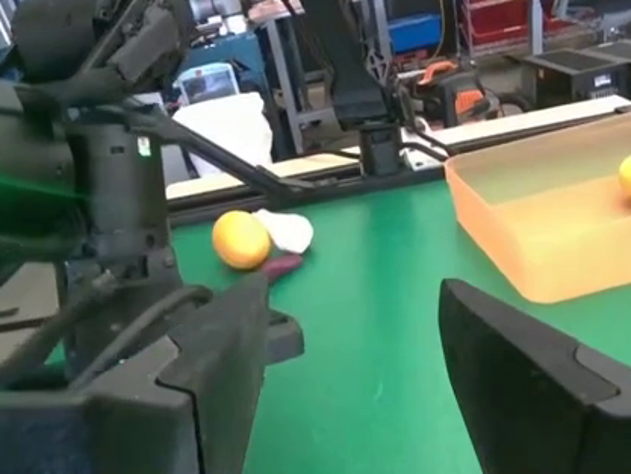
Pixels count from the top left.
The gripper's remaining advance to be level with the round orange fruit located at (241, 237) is 0.39 meters.
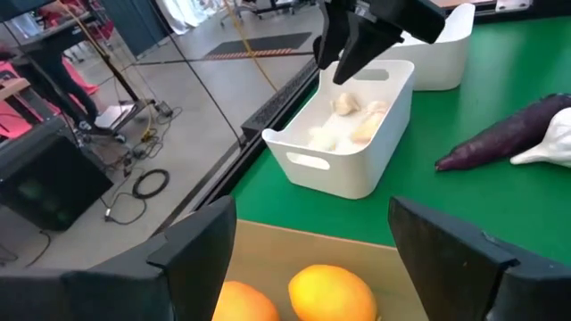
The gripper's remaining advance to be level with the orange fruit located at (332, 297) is 0.08 meters.
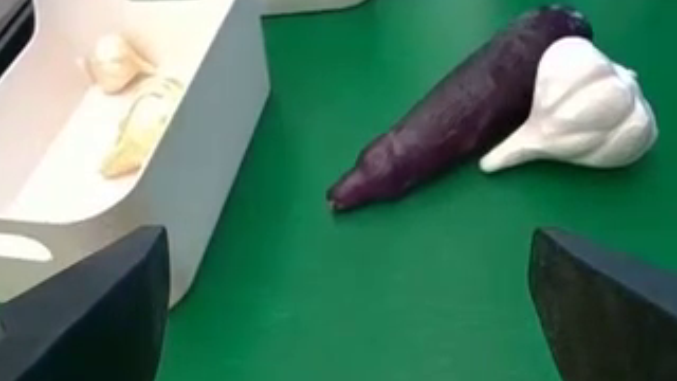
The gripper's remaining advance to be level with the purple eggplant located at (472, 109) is 0.22 meters.
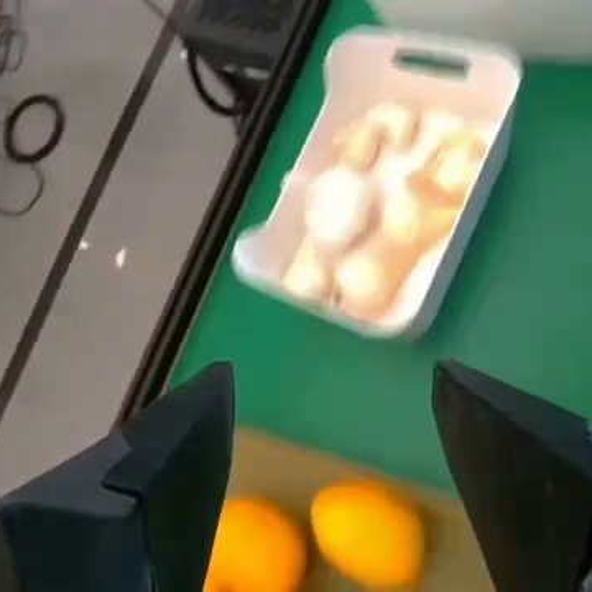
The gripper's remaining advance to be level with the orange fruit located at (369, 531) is 0.16 meters.
